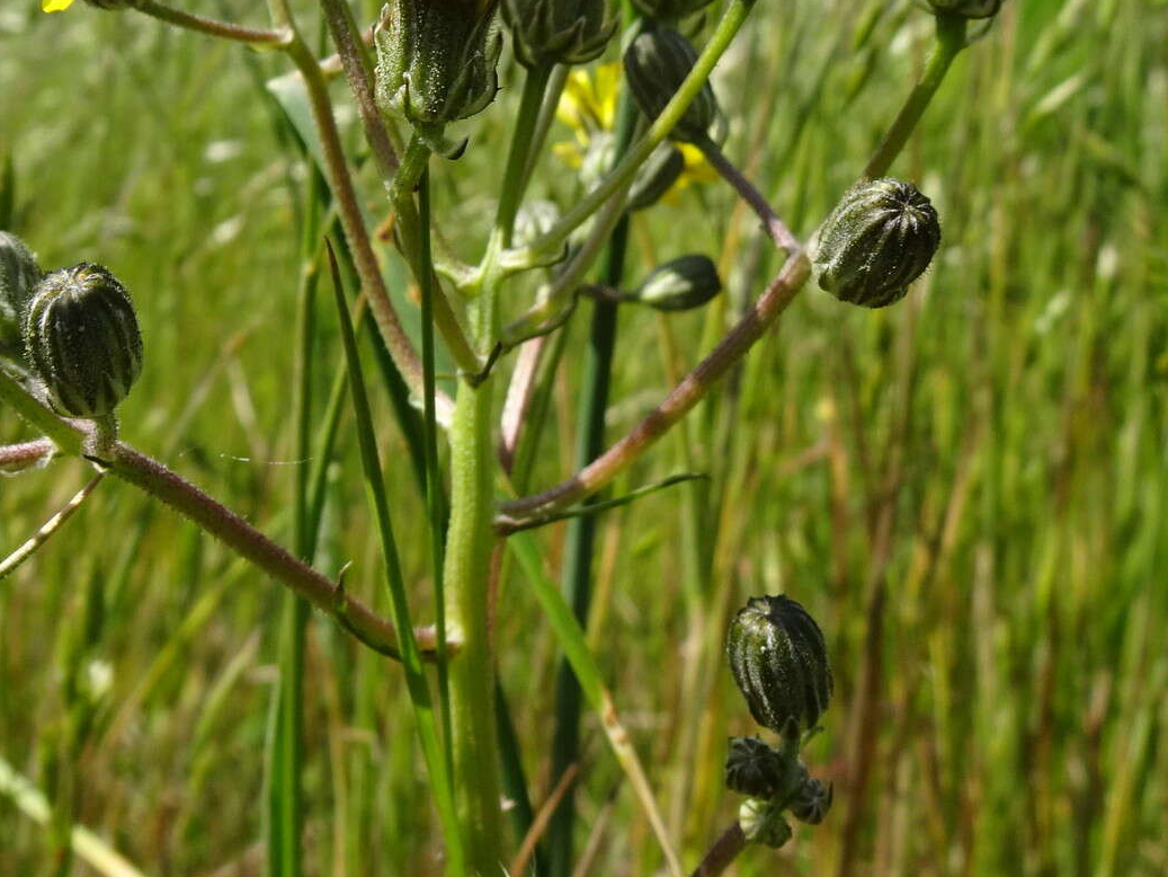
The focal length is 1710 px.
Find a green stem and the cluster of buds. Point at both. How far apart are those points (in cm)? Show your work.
Green stem: at (476, 674), depth: about 12.0 cm
Cluster of buds: at (781, 709), depth: about 11.7 cm
Gap in the image plane: about 2.1 cm
Depth gap = 12.0 - 11.7 = 0.3 cm
Distance = sqrt(gap in the image plane^2 + depth gap^2) = sqrt(2.1^2 + 0.3^2) = 2.1 cm
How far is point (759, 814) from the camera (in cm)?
11.5
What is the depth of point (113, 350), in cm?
11.0
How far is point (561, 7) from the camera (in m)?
0.12
